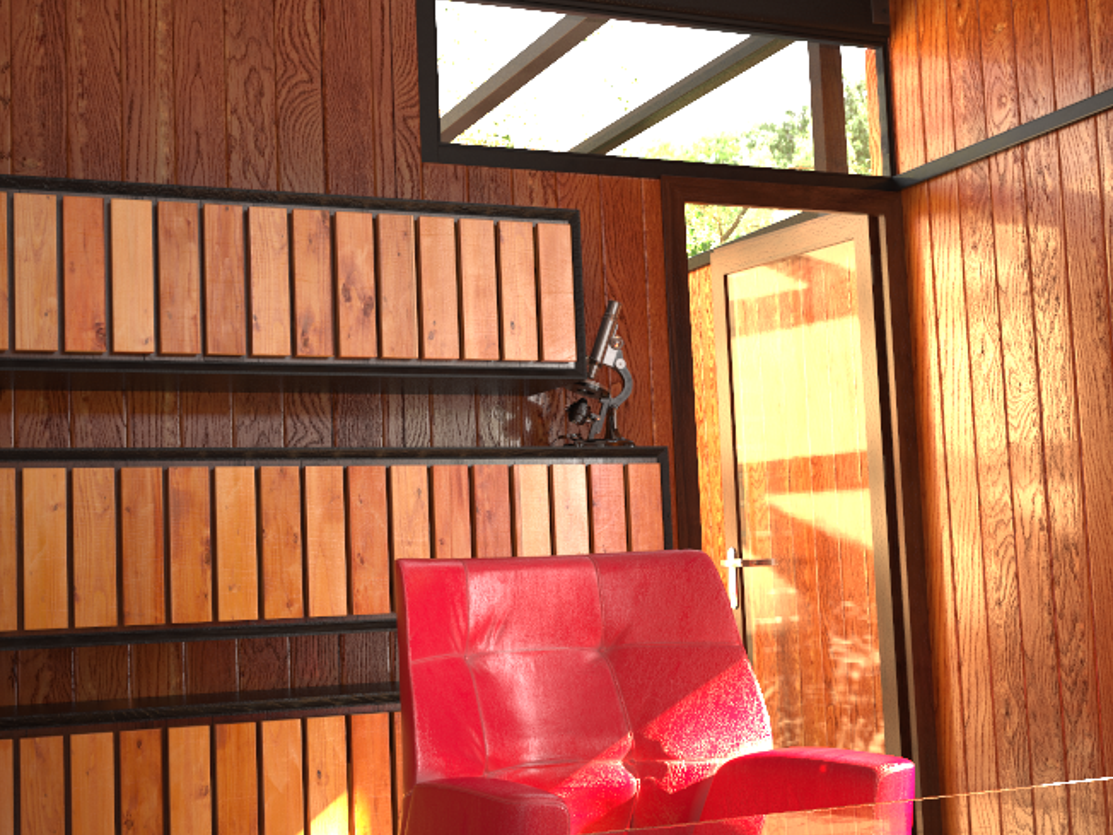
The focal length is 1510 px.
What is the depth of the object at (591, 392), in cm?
352.9
